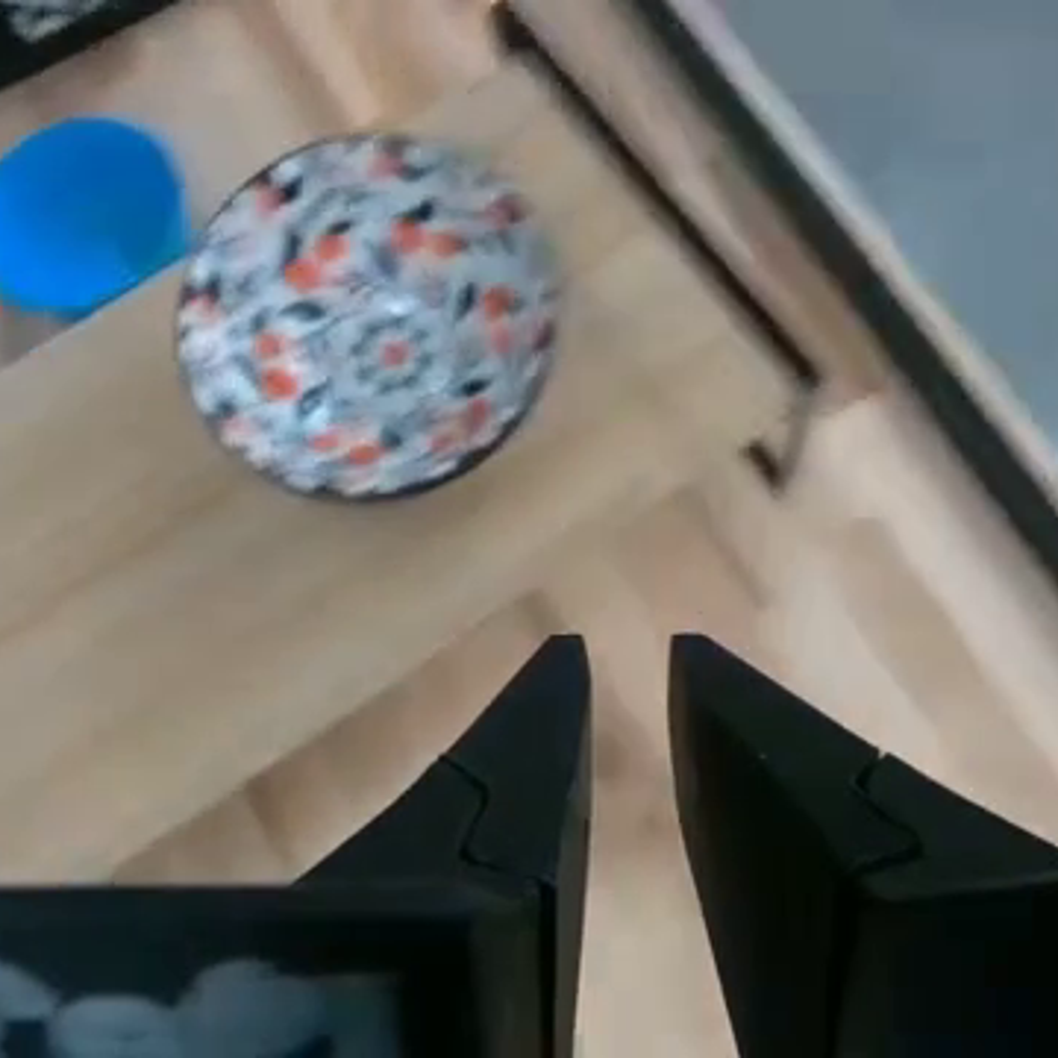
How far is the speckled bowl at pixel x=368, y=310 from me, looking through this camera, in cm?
34.3cm
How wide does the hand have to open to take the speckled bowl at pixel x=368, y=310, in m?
0.119m
